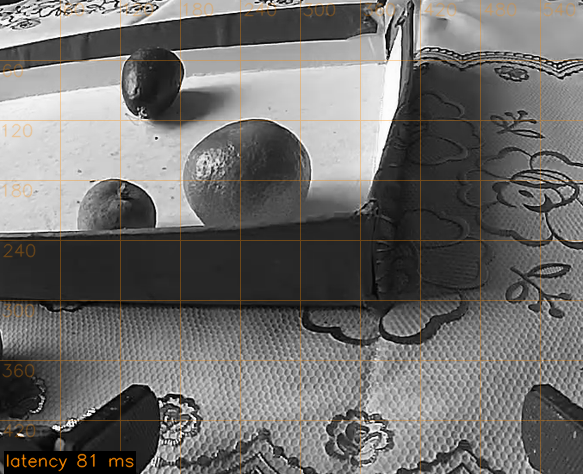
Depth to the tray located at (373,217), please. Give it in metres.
Roughly 0.178 m

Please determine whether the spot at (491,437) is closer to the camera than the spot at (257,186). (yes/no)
Yes

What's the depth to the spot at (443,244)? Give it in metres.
Roughly 0.214 m

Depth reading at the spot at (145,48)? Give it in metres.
Roughly 0.314 m

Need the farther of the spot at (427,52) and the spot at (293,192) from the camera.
The spot at (427,52)

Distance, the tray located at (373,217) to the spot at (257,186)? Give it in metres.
Roughly 0.046 m

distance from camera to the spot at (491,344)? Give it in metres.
Roughly 0.175 m

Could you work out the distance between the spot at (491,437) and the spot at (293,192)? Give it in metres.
Roughly 0.101 m

